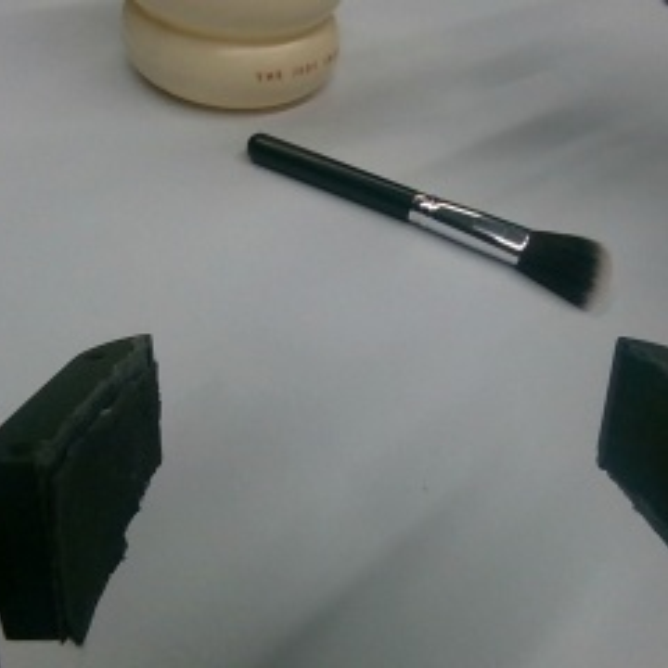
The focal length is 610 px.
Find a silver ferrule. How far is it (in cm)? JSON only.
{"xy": [485, 232], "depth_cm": 23.5}
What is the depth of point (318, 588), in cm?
14.9
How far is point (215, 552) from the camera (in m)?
0.151
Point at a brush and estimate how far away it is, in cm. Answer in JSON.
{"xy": [555, 257], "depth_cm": 22.8}
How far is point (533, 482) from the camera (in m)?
0.177
